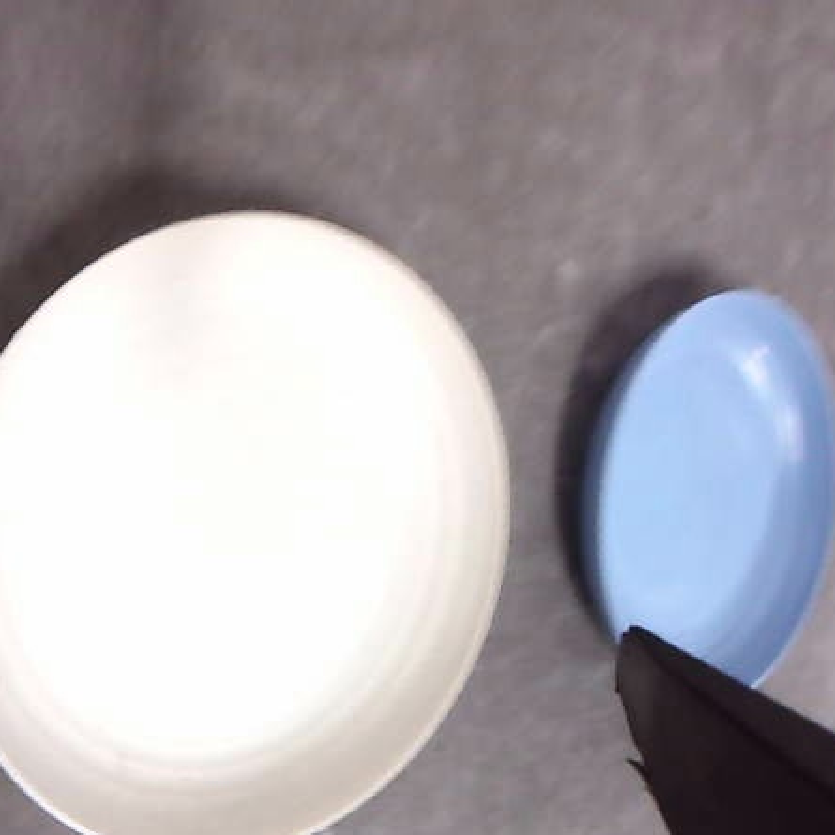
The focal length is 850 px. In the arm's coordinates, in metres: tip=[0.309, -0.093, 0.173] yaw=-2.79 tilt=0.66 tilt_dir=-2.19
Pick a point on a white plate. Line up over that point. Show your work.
White plate: at (224, 515)
Spot straight below the gripper: (31, 554)
Offset right in the image ≈ 0.064 m
Offset up in the image ≈ 0.008 m
Image right, in the arm's axes = (cos(yaw), sin(yaw)) = (cos(-2.79), sin(-2.79)) = (-0.939, -0.344)
Image up, in the arm's axes = (-sin(yaw), cos(yaw)) = (0.344, -0.939)
Move = offset right * image right + offset up * image up = 0.064 * (-0.939, -0.344) + 0.008 * (0.344, -0.939) = (-0.057, -0.030) m
Target = tip + move = (0.309, -0.093) + (-0.057, -0.030) = (0.252, -0.123) m
Distance to move = sqrt((-0.057)^2 + (-0.030)^2) = 0.064 m
Already lined up (within 0.02 m)? 0.064 >= 0.02, so no
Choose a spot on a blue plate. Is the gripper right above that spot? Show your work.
Blue plate: at (712, 486)
Spot straight below the gripper: (31, 554)
Offset right in the image ≈ 0.337 m
Offset up in the image ≈ 0.010 m
Image right, in the arm's axes = (cos(yaw), sin(yaw)) = (cos(-2.79), sin(-2.79)) = (-0.939, -0.344)
Image up, in the arm's axes = (-sin(yaw), cos(yaw)) = (0.344, -0.939)
Move = offset right * image right + offset up * image up = 0.337 * (-0.939, -0.344) + 0.010 * (0.344, -0.939) = (-0.313, -0.125) m
Target = tip + move = (0.309, -0.093) + (-0.313, -0.125) = (-0.004, -0.218) m
Distance to move = sqrt((-0.313)^2 + (-0.125)^2) = 0.337 m
Lined up (within 0.02 m)? 0.337 >= 0.02, so no
